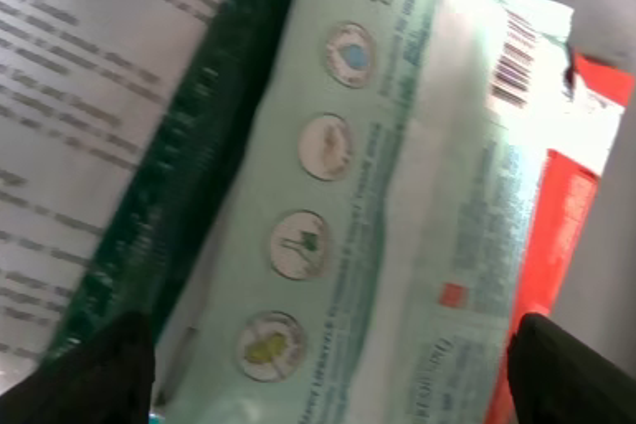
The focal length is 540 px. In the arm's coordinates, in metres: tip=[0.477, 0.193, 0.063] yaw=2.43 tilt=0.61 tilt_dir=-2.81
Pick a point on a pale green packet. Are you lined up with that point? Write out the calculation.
Pale green packet: at (263, 390)
Spot straight below the gripper: (302, 325)
Error right in the picture ~ -0.008 m
Error up in the picture ~ -0.011 m
Picture right, in the arm's axes = (cos(yaw), sin(yaw)) = (cos(2.43), sin(2.43)) = (-0.757, 0.653)
Picture up, in the arm's axes = (-sin(yaw), cos(yaw)) = (-0.653, -0.757)
Move = error right * picture right + error up * picture up = -0.008 * (-0.757, 0.653) + (-0.011) * (-0.653, -0.757) = (0.013, 0.003) m
New position = tip + move = (0.477, 0.193) + (0.013, 0.003) = (0.490, 0.196) m
Length of the move = sqrt(0.013**2 + 0.003**2) = 0.013 m
Lined up (within 0.02 m)? 0.013 < 0.02, so yes
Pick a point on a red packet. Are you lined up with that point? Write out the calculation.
Red packet: at (605, 84)
Spot straight below the gripper: (302, 325)
Error right in the picture ~ 0.096 m
Error up in the picture ~ 0.059 m
Picture right, in the arm's axes = (cos(yaw), sin(yaw)) = (cos(2.43), sin(2.43)) = (-0.757, 0.653)
Picture up, in the arm's axes = (-sin(yaw), cos(yaw)) = (-0.653, -0.757)
Move = error right * picture right + error up * picture up = 0.096 * (-0.757, 0.653) + 0.059 * (-0.653, -0.757) = (-0.111, 0.018) m
New position = tip + move = (0.477, 0.193) + (-0.111, 0.018) = (0.366, 0.211) m
Length of the move = sqrt((-0.111)**2 + 0.018**2) = 0.112 m
Lined up (within 0.02 m)? 0.112 >= 0.02, so no
